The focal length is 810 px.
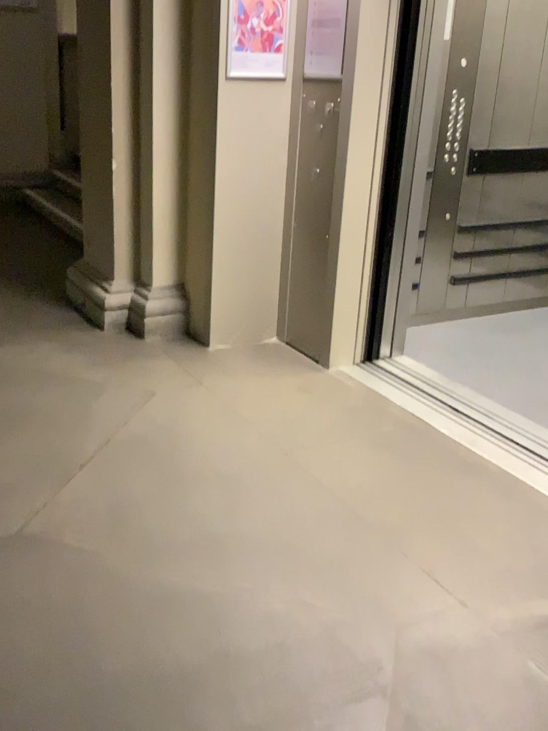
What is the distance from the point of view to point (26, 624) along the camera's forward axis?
82.9 inches

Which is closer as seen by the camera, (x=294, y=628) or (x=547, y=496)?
(x=294, y=628)

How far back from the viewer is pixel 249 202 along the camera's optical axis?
3997mm

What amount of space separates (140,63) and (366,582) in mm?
2798

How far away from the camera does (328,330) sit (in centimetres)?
396

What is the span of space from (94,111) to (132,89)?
0.43m

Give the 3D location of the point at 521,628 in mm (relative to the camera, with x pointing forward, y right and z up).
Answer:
(2237, 667, -711)

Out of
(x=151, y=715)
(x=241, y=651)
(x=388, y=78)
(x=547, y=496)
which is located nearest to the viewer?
(x=151, y=715)

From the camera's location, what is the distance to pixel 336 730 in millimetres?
1858

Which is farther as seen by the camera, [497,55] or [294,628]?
[497,55]

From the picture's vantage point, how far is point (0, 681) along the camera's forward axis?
6.27 ft

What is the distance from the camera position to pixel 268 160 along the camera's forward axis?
3.92 m

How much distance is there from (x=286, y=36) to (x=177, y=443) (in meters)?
1.96

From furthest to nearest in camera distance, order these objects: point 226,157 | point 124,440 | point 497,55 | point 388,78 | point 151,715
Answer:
point 497,55
point 226,157
point 388,78
point 124,440
point 151,715

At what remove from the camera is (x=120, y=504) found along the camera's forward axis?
270 centimetres

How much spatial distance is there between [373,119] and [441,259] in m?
1.19

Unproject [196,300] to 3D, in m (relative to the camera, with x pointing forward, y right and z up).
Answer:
(4.13, -0.40, 0.34)

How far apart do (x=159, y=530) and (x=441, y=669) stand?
96 centimetres

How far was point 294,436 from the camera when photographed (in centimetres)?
326

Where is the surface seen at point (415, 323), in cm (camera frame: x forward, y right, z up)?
(458, 80, 24)

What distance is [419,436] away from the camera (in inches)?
130

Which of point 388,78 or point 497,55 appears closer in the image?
point 388,78

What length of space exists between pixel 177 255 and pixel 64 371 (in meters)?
0.88
